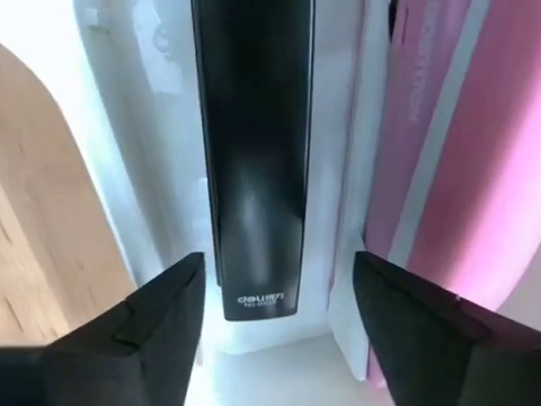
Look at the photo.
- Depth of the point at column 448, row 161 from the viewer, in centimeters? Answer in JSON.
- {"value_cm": 9.6}
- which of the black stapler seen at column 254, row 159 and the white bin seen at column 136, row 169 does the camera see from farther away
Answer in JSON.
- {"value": "white bin"}
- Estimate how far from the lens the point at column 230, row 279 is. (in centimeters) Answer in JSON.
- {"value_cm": 11.8}
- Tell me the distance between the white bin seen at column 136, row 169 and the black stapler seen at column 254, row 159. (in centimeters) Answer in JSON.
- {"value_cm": 6.3}
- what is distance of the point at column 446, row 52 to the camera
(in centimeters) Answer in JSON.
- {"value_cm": 9.5}
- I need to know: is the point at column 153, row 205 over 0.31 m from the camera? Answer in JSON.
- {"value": false}
